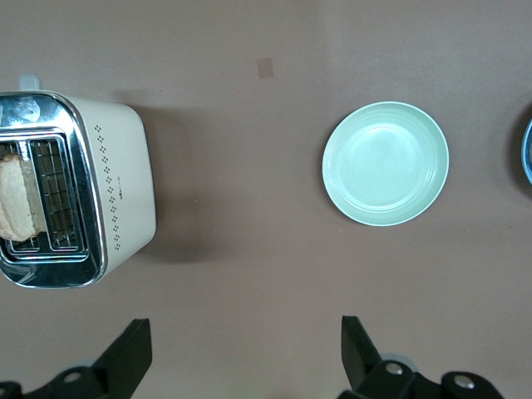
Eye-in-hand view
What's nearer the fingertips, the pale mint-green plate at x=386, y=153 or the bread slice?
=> The bread slice
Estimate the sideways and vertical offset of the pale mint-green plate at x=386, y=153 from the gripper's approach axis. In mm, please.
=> Right 203 mm; up 111 mm
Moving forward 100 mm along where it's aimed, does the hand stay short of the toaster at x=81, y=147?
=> Yes
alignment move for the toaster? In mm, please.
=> Left 211 mm; up 109 mm
